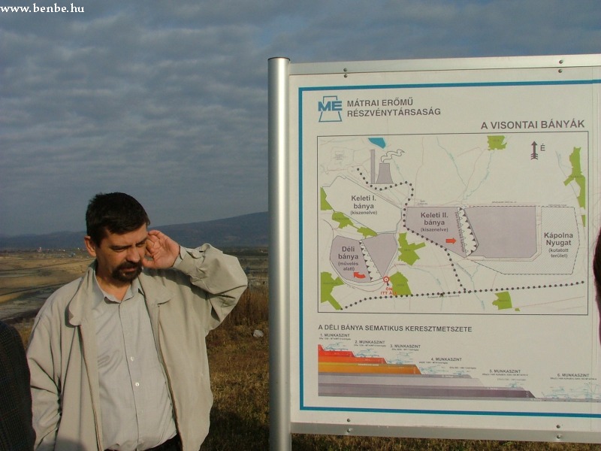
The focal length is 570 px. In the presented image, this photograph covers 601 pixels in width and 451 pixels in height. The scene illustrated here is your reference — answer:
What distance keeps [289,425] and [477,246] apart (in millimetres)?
1376

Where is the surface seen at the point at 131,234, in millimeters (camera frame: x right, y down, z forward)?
(-981, 50, 3289)

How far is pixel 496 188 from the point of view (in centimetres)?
295

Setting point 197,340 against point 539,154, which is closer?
point 539,154

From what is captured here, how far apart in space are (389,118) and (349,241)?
684 millimetres

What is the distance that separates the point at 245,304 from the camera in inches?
443

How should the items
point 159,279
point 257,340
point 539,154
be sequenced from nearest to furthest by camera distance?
point 539,154
point 159,279
point 257,340

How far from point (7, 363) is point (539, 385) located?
248 centimetres

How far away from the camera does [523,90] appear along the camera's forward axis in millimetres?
2936

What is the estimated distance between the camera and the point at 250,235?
842 inches

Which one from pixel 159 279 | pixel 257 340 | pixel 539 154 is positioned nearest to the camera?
pixel 539 154

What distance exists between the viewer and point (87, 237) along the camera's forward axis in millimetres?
3379

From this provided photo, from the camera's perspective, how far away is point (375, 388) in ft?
9.82

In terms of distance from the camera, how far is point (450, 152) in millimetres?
2957

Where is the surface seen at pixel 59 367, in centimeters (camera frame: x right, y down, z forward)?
(-130, 77, 308)

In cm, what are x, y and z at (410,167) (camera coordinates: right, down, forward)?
(58, -30, 298)

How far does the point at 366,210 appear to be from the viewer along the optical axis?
118 inches

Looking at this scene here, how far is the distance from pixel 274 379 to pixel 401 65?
5.89 feet

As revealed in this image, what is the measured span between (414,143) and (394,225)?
440mm

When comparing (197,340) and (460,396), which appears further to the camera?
(197,340)

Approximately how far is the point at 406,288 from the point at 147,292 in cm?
149

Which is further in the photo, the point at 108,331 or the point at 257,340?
the point at 257,340

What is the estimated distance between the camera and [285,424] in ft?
9.96
